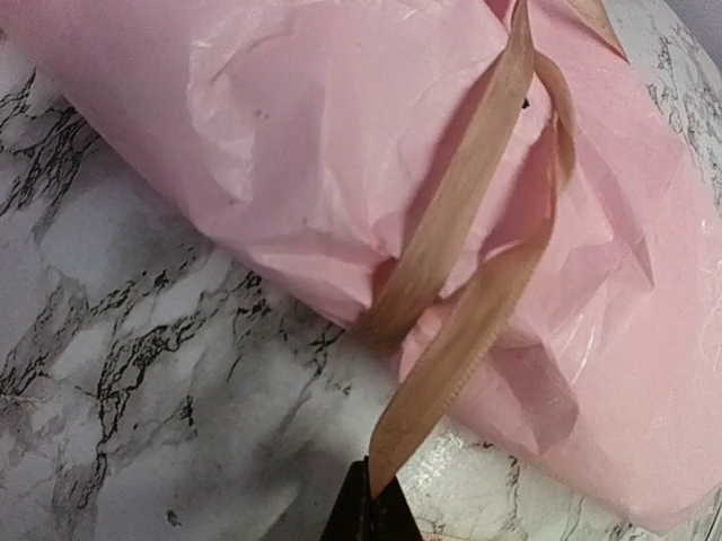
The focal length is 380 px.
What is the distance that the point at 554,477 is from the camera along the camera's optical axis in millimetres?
113

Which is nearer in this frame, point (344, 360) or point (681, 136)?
point (344, 360)

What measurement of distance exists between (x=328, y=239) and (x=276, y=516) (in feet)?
0.251

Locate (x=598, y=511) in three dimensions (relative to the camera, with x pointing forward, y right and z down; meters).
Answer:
(0.119, 0.096, 0.097)

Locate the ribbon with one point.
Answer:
[451, 366]

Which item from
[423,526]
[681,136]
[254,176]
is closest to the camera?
[254,176]

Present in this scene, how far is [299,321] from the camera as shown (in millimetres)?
102

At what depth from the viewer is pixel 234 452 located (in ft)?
0.296

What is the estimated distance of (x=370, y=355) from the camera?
0.348ft

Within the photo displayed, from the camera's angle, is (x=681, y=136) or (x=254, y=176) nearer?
(x=254, y=176)

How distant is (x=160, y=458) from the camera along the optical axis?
84mm

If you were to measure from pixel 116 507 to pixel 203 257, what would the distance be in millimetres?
77

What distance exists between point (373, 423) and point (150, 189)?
0.093 meters

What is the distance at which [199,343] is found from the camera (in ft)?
0.307

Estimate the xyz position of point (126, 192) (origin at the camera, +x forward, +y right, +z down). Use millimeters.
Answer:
(95, -71, -25)

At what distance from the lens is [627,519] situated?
0.396 ft

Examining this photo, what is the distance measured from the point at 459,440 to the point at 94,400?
10.7cm

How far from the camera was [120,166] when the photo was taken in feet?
0.313
